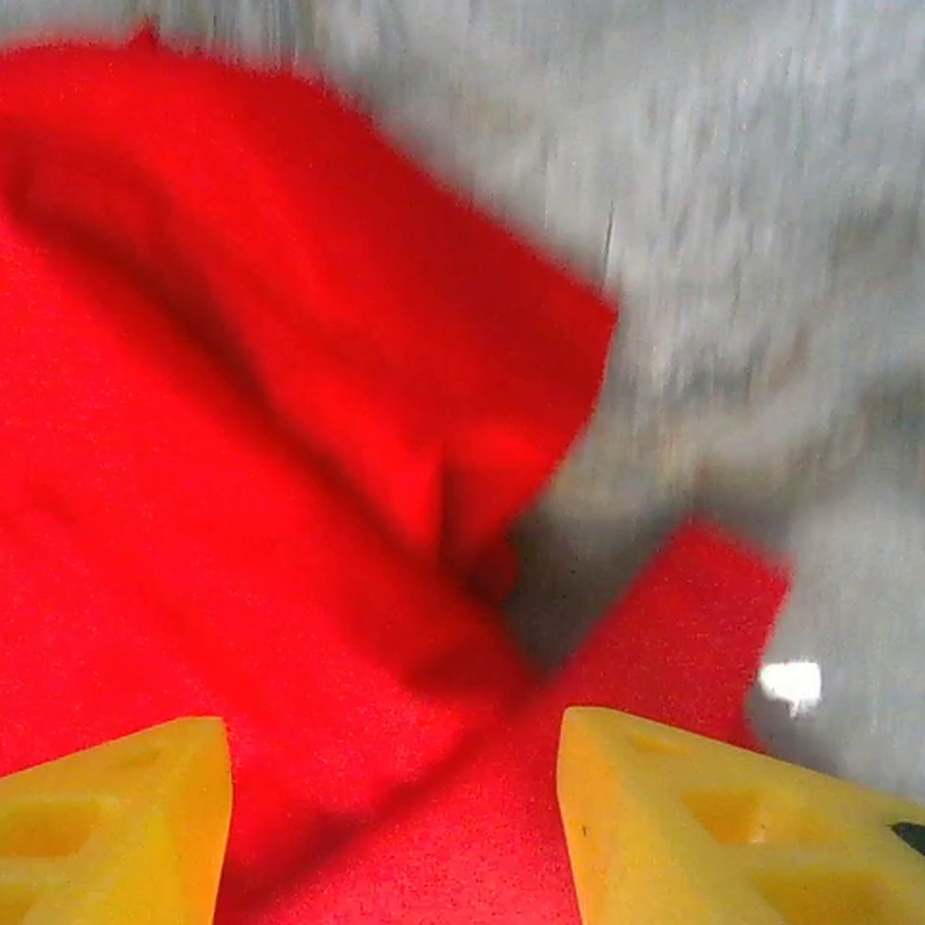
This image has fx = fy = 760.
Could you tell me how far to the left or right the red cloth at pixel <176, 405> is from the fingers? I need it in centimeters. left: 4.2
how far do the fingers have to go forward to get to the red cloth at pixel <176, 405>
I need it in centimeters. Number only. 6.8
